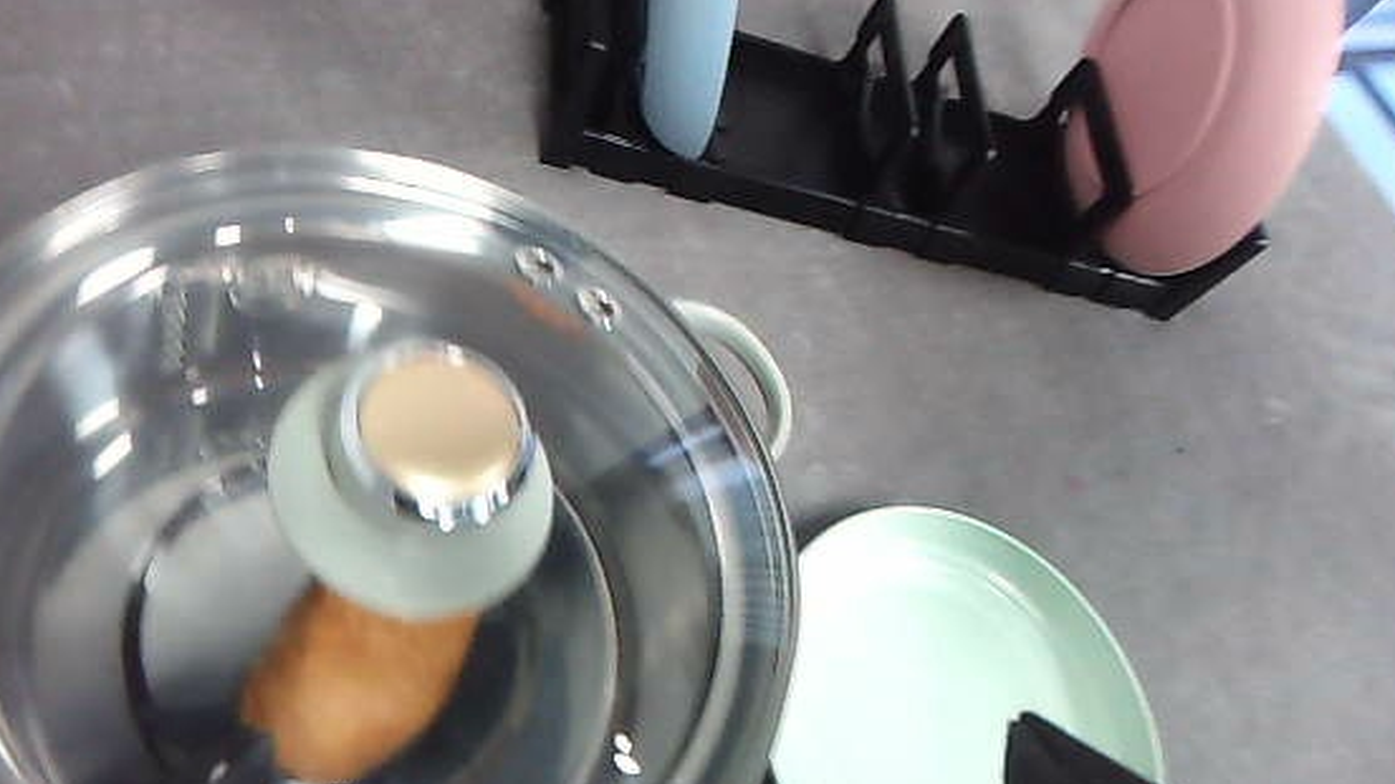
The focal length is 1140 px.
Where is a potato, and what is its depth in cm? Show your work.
Pixel: (347, 679)
Endpoints: (252, 672), (441, 708)
Size in the image = √((441 - 252)² + (708 - 672)²) = 192 px
Physical size ≈ 5.6 cm
Depth = focal length · physical size / size in the image = 1140 · 5.6 / 192 = 33.2 cm
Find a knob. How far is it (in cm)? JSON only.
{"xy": [415, 476], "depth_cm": 26.1}
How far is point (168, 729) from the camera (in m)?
0.36
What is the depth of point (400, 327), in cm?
38.8
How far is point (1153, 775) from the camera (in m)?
0.53
